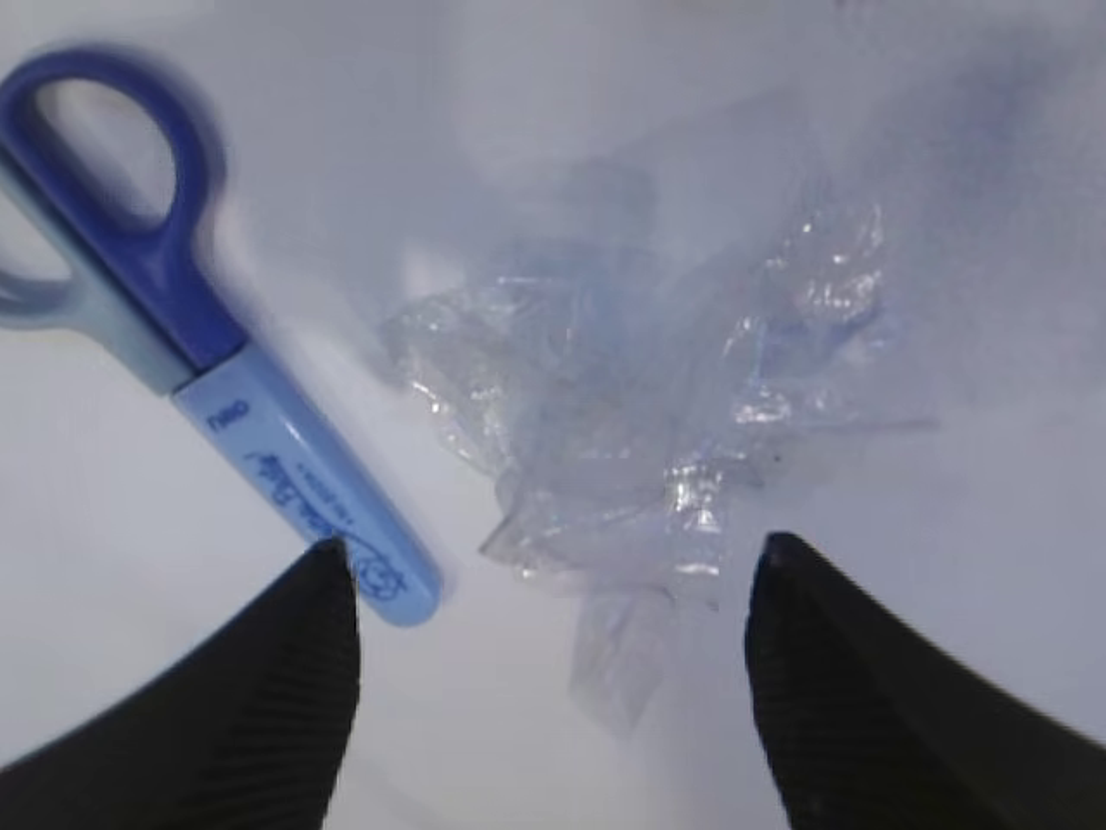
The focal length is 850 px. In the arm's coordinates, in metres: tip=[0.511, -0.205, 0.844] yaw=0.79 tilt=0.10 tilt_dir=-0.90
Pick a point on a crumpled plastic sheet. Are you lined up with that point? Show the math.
Crumpled plastic sheet: pixel (640, 469)
Going straight down, the gripper lands at: (546, 385)
Offset right in the picture ≈ 0.019 m
Offset up in the picture ≈ -0.019 m
Picture right, in the arm's axes = (cos(yaw), sin(yaw)) = (cos(0.79), sin(0.79)) = (0.704, 0.710)
Picture up, in the arm's axes = (-sin(yaw), cos(yaw)) = (-0.710, 0.704)
Move = offset right × picture right + offset up × picture up = 0.019 × (0.704, 0.710) + (-0.019) × (-0.710, 0.704) = (0.027, 0.000) m
Goal = tip + move = (0.511, -0.205) + (0.027, 0.000) = (0.538, -0.205) m
Distance to move = √(0.027² + 0.000²) = 0.027 m
Lined up (within 0.02 m)? 0.027 ≥ 0.02, so no
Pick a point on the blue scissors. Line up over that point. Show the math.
Blue scissors: pixel (209, 383)
Going straight down, the gripper lands at: (546, 385)
Offset right in the picture ≈ -0.062 m
Offset up in the picture ≈ 0.004 m
Picture right, in the arm's axes = (cos(yaw), sin(yaw)) = (cos(0.79), sin(0.79)) = (0.704, 0.710)
Picture up, in the arm's axes = (-sin(yaw), cos(yaw)) = (-0.710, 0.704)
Move = offset right × picture right + offset up × picture up = -0.062 × (0.704, 0.710) + 0.004 × (-0.710, 0.704) = (-0.046, -0.041) m
Goal = tip + move = (0.511, -0.205) + (-0.046, -0.041) = (0.465, -0.246) m
Distance to move = √((-0.046)² + (-0.041)²) = 0.062 m
Lined up before moving (within 0.02 m)? 0.062 ≥ 0.02, so no
